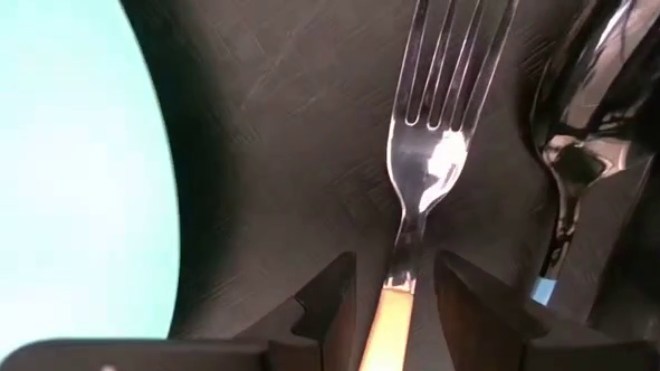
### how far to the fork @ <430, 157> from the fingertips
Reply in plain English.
From the end effector fingertips to the fork @ <430, 157> it is 3.4 cm.

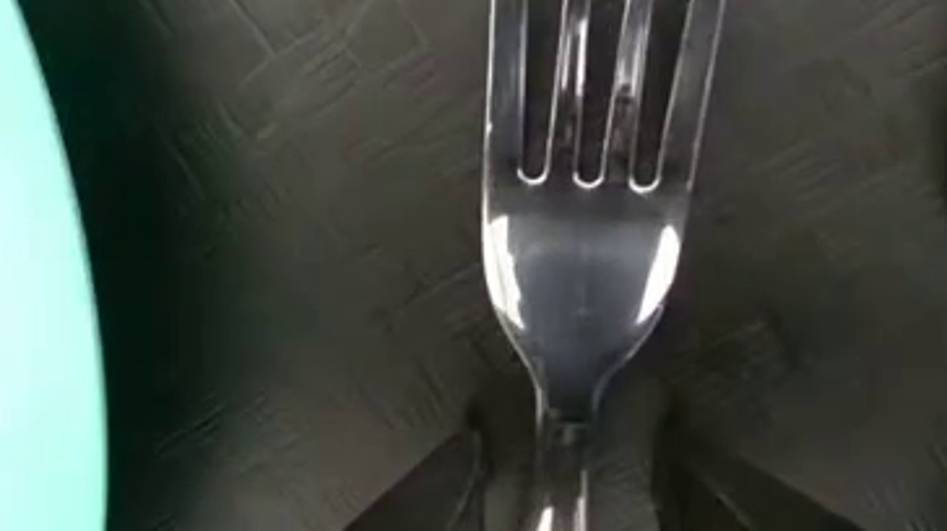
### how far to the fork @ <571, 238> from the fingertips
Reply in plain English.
From the end effector fingertips to the fork @ <571, 238> it is 3.2 cm.

